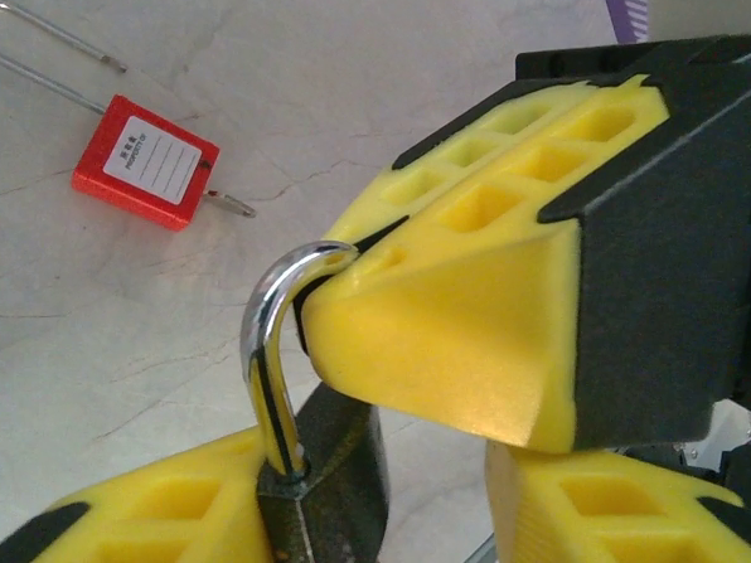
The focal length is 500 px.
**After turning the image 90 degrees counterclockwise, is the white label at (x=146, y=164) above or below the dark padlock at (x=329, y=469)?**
Below

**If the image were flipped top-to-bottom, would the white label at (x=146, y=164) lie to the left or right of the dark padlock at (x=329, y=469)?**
Left

